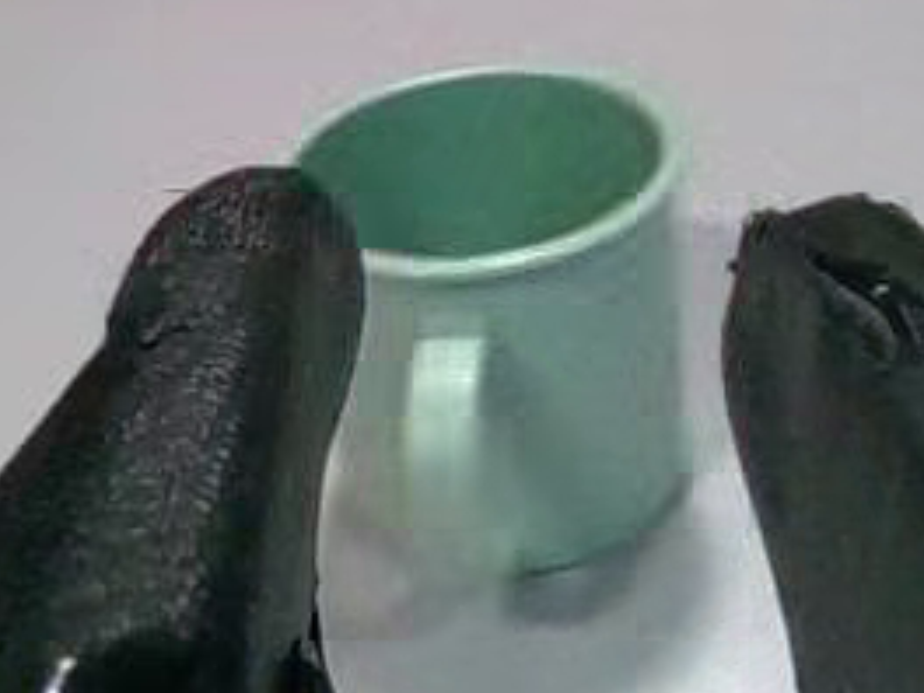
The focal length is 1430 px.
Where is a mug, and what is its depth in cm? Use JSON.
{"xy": [502, 306], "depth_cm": 27.4}
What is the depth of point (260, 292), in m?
0.078
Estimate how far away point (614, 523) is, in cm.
30.3
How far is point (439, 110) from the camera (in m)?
0.337
